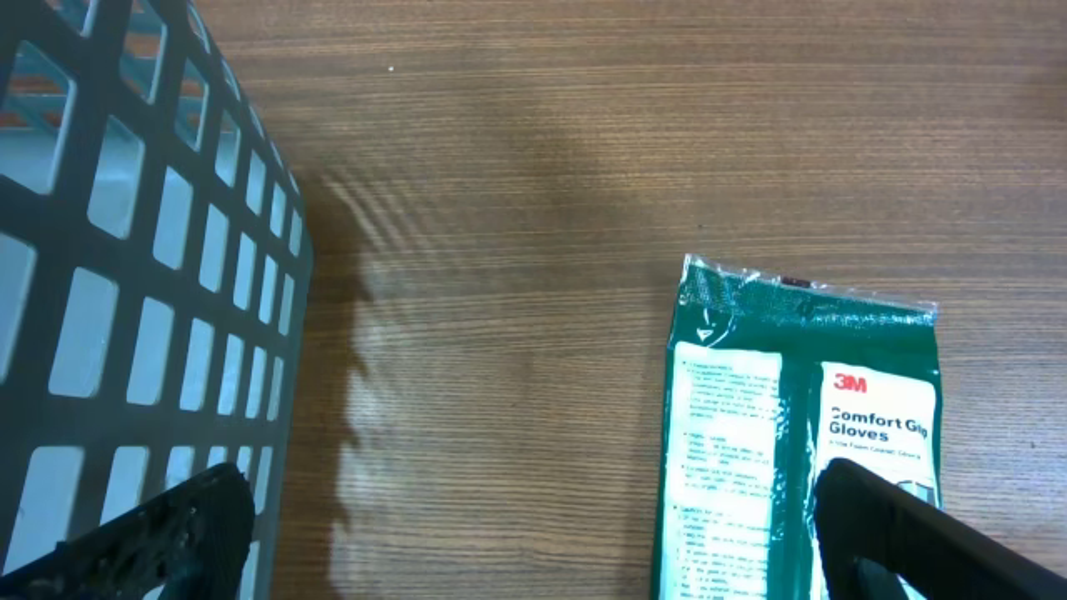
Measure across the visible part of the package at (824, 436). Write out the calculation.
True size ≈ 13.0 cm
Edge pixels: (664, 426), (940, 444)
Size in the image = √((940 − 664)² + (444 − 426)²) = 277 px
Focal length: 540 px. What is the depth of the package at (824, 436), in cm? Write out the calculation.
Depth = focal length × true size / size in the image = 540 × 13.0 / 277 = 25.3 cm
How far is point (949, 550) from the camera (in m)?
0.064
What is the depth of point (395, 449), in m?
0.268
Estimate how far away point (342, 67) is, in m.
0.328
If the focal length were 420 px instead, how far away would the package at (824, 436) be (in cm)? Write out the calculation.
Depth = focal length × true size / size in the image = 420 × 13.0 / 277 = 19.7 cm
